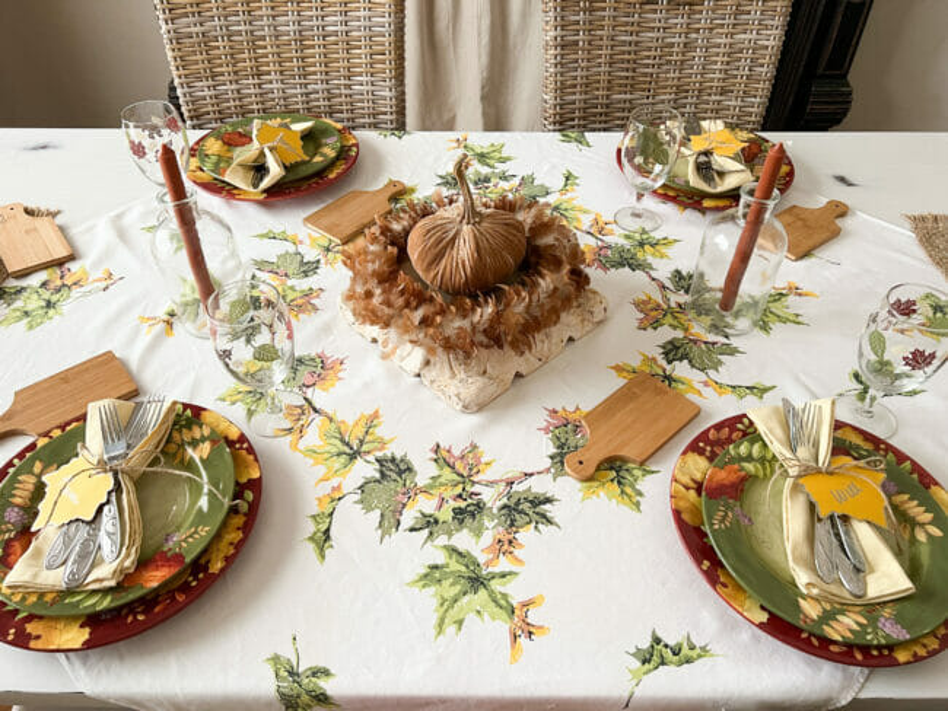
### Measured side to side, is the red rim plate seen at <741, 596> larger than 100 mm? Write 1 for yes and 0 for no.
1

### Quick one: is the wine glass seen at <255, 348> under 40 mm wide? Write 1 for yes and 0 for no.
0

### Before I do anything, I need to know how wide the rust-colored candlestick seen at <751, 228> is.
around 18 mm

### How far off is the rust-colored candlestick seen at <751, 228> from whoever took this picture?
around 1127 mm

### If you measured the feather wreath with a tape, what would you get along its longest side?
around 268 mm

